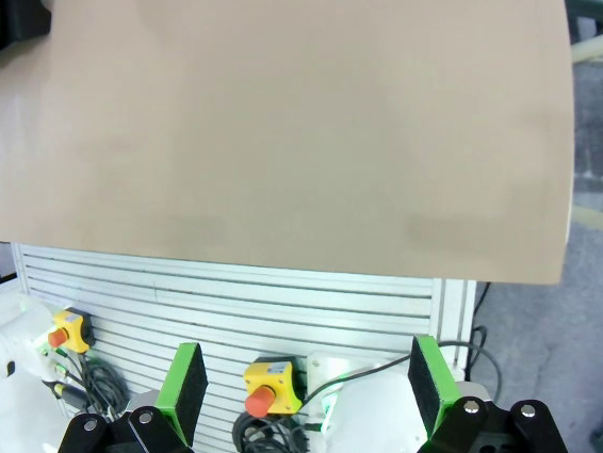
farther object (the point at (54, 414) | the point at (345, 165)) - the point at (54, 414)
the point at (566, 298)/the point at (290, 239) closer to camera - the point at (290, 239)
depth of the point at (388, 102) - 347 mm
